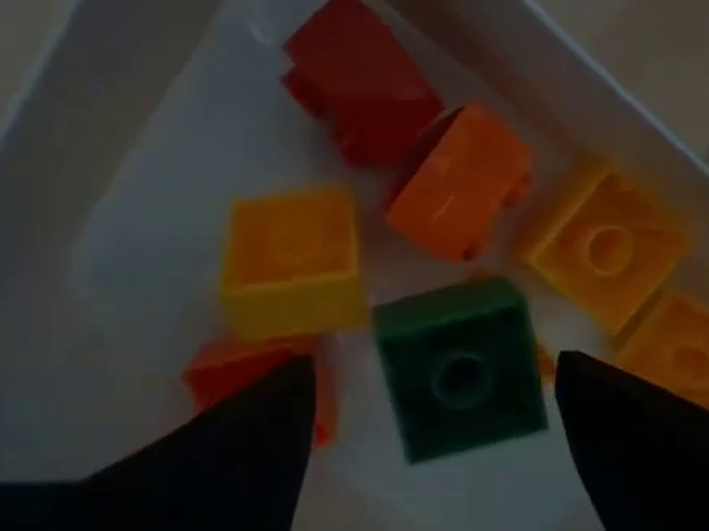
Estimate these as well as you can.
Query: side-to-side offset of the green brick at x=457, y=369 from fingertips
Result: Right: 0.4 centimeters
